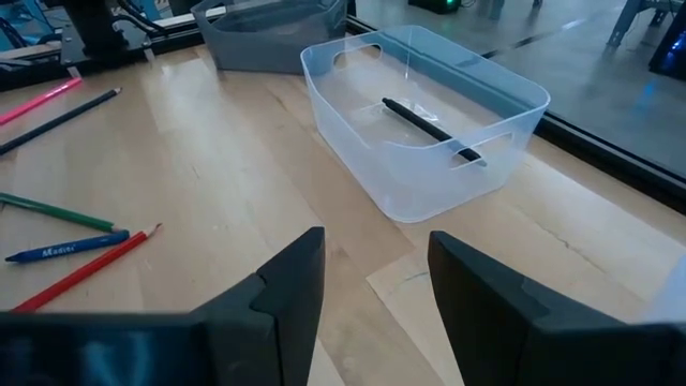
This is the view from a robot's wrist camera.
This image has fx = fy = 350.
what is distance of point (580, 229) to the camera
Its depth is about 26.4 cm.
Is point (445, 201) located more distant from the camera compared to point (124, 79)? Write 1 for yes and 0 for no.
0
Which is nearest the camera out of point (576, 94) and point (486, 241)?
That's point (486, 241).
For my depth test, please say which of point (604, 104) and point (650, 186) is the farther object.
Point (604, 104) is further away.
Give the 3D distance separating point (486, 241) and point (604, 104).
Around 232.8 cm.
